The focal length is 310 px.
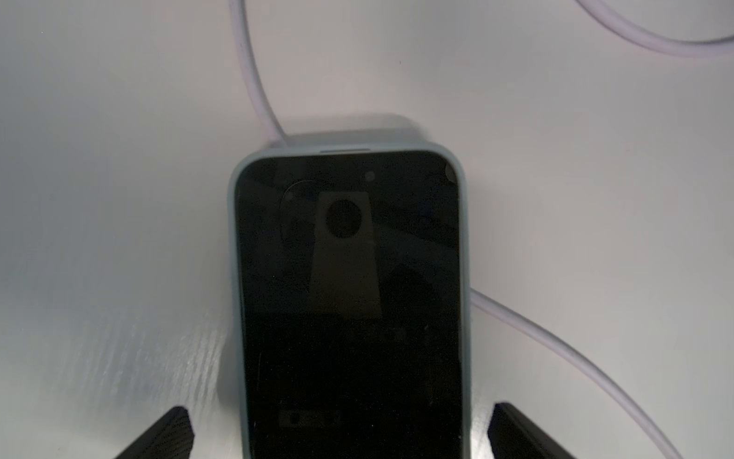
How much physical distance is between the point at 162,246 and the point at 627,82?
0.558 feet

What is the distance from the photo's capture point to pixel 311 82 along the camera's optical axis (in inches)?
4.13

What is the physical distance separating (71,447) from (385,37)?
6.70 inches

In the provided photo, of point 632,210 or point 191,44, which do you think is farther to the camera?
point 632,210

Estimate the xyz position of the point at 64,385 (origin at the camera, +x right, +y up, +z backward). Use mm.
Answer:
(-104, -50, -97)

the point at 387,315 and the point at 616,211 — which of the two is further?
the point at 616,211

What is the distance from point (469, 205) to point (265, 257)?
0.233ft

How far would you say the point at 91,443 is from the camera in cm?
9.9

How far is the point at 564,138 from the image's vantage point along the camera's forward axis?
11.6cm

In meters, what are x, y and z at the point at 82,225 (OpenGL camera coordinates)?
(-0.096, 0.002, -0.097)

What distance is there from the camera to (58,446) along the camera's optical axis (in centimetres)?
9.8

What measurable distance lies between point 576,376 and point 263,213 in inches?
4.81

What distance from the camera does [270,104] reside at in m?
0.103

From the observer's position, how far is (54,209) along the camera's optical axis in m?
0.095

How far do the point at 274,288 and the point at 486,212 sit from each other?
76 millimetres

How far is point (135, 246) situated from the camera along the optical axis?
0.099m

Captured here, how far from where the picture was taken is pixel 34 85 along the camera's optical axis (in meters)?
0.094

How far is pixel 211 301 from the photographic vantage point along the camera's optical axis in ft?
0.336

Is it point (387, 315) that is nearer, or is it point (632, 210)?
point (387, 315)

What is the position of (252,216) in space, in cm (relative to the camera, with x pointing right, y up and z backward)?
(-3.4, 0.3, -9.0)

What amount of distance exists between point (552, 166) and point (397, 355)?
82 millimetres
